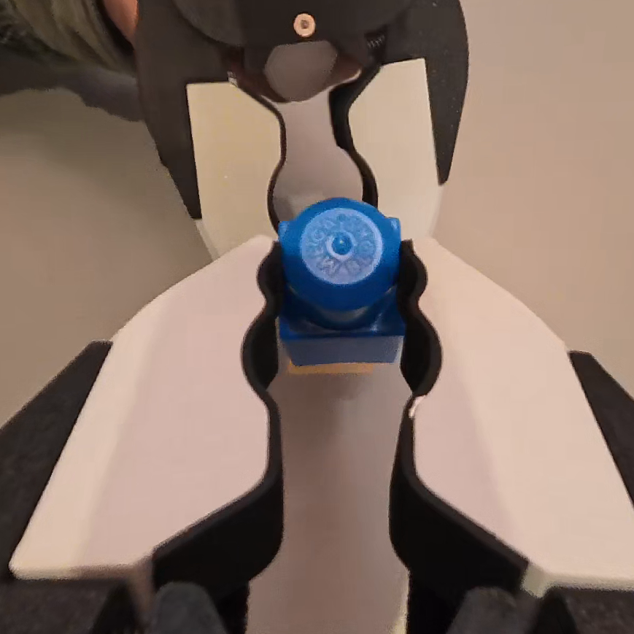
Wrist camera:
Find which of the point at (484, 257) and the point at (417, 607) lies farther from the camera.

the point at (484, 257)

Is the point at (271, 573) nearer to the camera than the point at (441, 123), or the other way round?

the point at (441, 123)

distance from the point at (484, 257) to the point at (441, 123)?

~14.0 centimetres

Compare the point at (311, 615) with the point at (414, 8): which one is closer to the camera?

the point at (414, 8)

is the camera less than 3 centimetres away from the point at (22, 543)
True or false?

false

